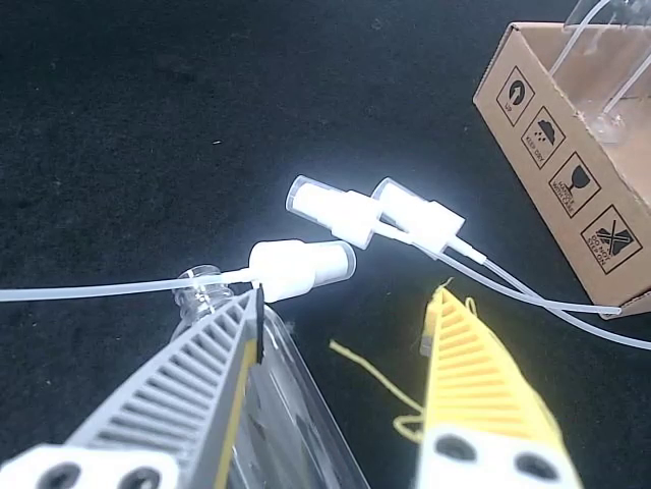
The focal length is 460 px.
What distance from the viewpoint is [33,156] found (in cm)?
23.3

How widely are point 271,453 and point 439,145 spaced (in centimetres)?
19.2

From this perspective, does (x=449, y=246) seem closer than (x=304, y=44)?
Yes

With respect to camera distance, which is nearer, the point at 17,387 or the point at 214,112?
the point at 17,387

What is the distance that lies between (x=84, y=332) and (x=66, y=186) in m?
0.079

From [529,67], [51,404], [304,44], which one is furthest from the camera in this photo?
[304,44]

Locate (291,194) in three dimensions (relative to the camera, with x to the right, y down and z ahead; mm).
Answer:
(-11, -20, 209)

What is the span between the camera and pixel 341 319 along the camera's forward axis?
0.201 m

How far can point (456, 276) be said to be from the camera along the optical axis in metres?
0.219

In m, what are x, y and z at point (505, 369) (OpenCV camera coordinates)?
(0.039, 0.027, 0.096)

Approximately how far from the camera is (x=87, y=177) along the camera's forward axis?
0.230 m

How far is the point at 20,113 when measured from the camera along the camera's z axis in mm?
248

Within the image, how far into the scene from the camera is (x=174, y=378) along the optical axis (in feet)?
0.304

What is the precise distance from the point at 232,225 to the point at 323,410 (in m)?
0.095

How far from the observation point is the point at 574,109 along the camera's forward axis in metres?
0.214

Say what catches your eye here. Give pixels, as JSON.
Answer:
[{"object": "uncapped bottle", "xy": [204, 288]}]

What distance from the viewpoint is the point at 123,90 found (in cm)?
26.8

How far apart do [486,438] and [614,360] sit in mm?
161
